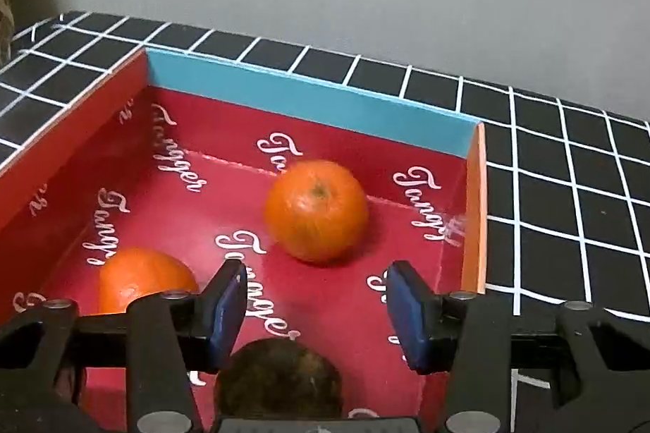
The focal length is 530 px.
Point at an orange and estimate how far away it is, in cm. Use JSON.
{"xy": [318, 200], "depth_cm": 21.5}
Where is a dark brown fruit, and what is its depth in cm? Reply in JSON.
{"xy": [281, 382], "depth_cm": 14.9}
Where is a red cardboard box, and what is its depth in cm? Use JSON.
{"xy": [313, 100], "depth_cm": 24.4}
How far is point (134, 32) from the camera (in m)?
0.397
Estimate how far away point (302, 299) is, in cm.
21.0
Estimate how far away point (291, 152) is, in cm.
26.1
